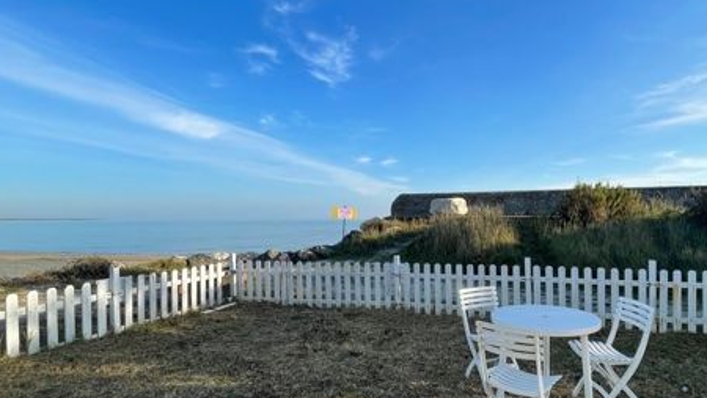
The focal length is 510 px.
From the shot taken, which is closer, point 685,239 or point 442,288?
point 442,288

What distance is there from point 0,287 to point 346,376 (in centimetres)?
925

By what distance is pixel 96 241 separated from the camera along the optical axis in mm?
37307

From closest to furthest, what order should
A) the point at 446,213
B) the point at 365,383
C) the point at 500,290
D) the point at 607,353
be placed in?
1. the point at 607,353
2. the point at 365,383
3. the point at 500,290
4. the point at 446,213

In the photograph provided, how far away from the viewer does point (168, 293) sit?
838cm

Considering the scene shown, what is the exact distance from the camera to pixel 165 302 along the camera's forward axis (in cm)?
790

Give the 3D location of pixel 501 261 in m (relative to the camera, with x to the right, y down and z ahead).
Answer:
(3.25, 1.38, 10.71)

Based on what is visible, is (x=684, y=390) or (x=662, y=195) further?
(x=662, y=195)

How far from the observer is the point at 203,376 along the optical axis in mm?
5070

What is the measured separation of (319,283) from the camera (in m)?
8.76

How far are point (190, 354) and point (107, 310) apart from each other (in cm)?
211

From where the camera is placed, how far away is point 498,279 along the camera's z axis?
7.52 meters

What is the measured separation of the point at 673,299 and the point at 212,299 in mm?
7210

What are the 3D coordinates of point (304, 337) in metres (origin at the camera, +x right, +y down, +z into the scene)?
(-0.62, 1.79, 6.57)

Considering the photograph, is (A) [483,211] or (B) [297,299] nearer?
(B) [297,299]

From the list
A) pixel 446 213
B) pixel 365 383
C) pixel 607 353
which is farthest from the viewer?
pixel 446 213

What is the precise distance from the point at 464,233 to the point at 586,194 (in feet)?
13.3

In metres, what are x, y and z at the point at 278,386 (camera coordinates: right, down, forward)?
(-0.67, 1.72, 4.68)

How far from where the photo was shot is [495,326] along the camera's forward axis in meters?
3.29

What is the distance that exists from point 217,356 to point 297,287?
10.6 feet

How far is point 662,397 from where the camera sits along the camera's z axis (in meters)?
4.02

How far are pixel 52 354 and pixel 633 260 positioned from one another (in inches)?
370

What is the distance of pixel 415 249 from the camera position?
41.8 ft
